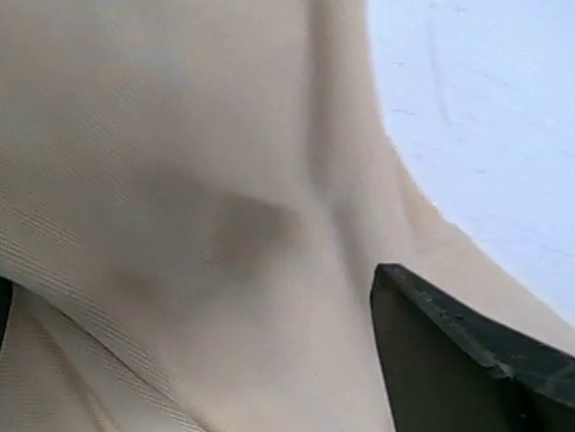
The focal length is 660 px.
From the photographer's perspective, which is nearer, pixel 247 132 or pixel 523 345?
pixel 523 345

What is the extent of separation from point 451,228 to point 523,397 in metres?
0.139

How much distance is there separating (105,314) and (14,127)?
2.07 inches

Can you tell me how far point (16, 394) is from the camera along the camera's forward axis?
16.6cm

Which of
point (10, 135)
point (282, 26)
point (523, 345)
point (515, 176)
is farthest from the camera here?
point (515, 176)

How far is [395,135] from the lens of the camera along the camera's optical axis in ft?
0.621

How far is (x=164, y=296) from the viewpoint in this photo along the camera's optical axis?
0.560 feet

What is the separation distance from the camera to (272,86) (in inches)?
6.34

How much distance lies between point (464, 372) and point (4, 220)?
0.098m

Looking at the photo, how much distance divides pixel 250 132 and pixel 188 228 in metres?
0.029

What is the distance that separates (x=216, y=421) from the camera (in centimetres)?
19.5

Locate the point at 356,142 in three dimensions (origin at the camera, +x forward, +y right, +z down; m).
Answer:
(0.178, 0.018, -0.019)

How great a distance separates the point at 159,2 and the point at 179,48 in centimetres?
1.1

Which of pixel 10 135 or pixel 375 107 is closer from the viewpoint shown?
pixel 10 135

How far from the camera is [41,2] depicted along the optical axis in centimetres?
12.9

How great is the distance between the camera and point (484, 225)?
224 mm

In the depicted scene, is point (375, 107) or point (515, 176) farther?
point (515, 176)

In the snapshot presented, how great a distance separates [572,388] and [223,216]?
10.1 centimetres

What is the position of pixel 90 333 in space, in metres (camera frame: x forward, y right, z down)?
(0.162, -0.049, 0.029)

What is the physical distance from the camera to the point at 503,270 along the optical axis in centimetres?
23.9

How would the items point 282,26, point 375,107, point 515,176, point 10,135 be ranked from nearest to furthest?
point 10,135 → point 282,26 → point 375,107 → point 515,176

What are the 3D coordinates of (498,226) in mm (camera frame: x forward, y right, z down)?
(228, 69, 3)

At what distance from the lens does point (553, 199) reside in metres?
0.235
